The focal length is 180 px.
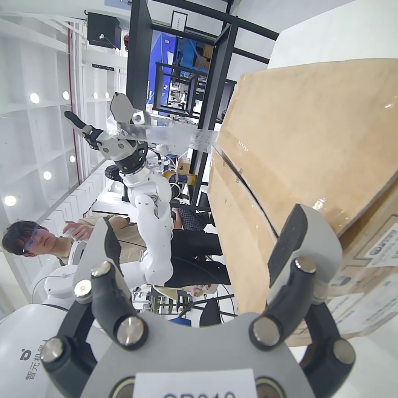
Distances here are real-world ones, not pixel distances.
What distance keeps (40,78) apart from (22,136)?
1334mm

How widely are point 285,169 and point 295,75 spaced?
8.4cm

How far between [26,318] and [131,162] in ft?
1.368

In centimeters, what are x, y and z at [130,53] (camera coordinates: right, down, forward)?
(-24.8, -51.5, 63.2)

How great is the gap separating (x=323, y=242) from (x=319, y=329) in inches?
1.32

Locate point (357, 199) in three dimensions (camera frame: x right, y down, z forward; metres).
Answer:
(0.081, 0.000, 0.086)

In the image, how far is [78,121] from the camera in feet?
1.188

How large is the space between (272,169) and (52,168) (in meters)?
5.702

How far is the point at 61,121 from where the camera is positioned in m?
4.459

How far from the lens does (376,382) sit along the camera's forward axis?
175mm

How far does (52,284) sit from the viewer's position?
507 mm

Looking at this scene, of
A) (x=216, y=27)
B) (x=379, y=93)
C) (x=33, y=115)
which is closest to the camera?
(x=379, y=93)

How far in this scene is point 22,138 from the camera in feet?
12.012

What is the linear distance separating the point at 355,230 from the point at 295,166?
0.056 metres

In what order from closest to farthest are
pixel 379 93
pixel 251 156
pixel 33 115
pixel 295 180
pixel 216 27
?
pixel 379 93
pixel 295 180
pixel 251 156
pixel 216 27
pixel 33 115

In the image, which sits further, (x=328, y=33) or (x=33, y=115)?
(x=33, y=115)

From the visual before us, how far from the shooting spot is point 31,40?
3.227 meters

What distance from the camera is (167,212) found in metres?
0.510

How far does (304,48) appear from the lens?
38.2 centimetres

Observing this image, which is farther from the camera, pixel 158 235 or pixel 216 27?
pixel 216 27

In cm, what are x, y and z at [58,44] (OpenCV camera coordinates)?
(-316.9, -345.0, 384.3)

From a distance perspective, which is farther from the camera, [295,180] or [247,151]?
[247,151]

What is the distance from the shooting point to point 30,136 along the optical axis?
12.609ft
